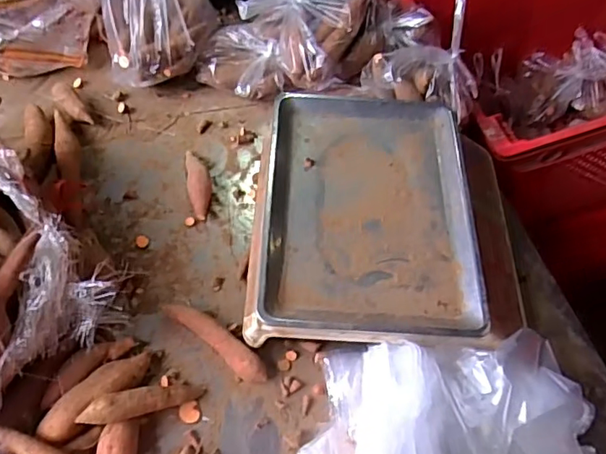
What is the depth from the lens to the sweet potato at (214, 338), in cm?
63.8
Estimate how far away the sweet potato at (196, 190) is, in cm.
75.6
